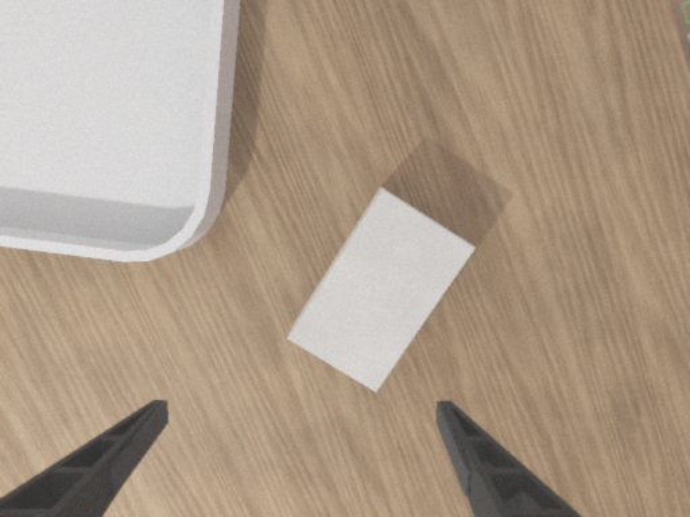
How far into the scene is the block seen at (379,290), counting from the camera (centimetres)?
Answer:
25.4 centimetres
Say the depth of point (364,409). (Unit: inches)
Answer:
11.9 inches
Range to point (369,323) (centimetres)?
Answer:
25.7 centimetres
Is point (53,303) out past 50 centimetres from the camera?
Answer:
no
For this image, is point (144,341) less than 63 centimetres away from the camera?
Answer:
yes
